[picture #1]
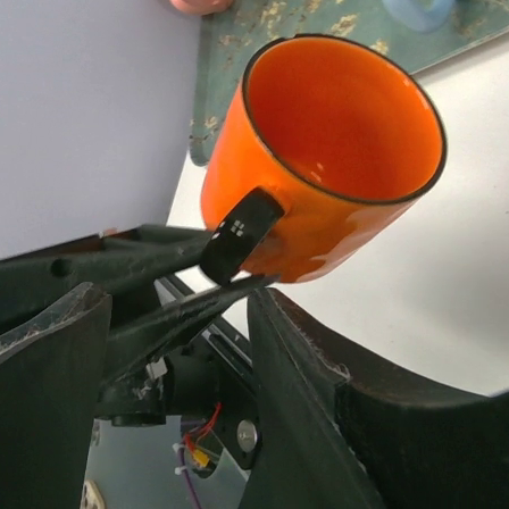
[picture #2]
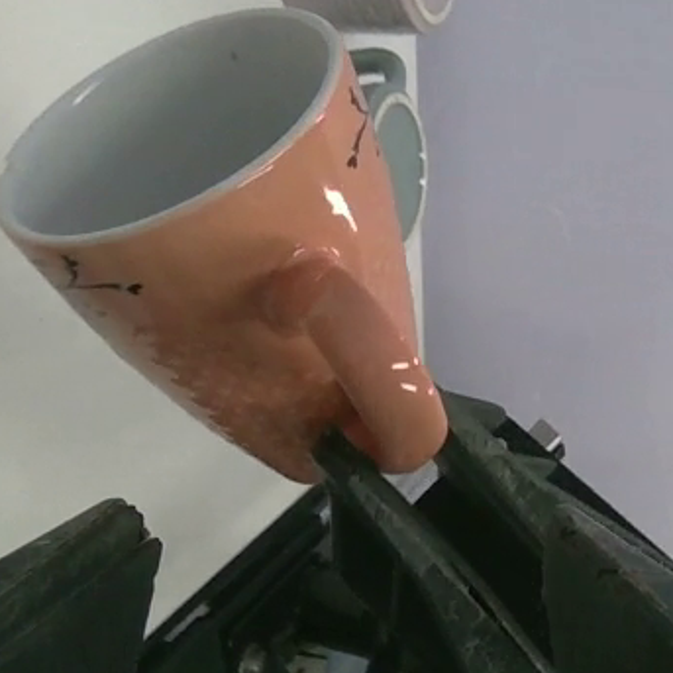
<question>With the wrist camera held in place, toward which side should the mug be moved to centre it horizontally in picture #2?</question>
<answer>right</answer>
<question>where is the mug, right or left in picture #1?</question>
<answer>right</answer>
